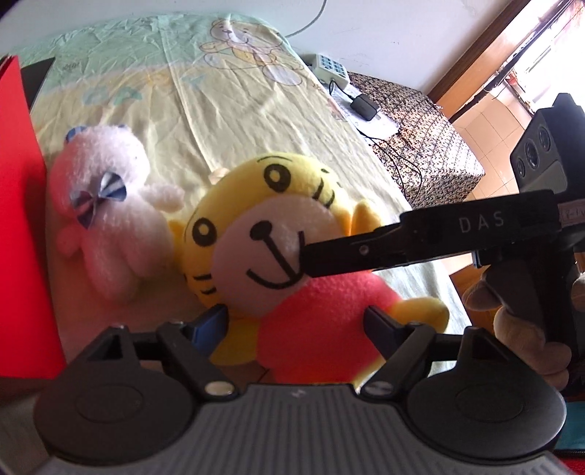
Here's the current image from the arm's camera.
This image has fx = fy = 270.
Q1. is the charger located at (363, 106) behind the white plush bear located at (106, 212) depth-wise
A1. yes

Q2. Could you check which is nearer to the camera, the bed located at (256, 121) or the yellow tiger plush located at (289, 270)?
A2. yellow tiger plush

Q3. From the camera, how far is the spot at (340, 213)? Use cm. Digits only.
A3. 15.1

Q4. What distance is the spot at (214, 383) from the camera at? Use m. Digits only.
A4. 0.061

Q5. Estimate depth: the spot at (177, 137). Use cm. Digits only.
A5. 23.1

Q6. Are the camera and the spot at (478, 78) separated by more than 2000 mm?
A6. no

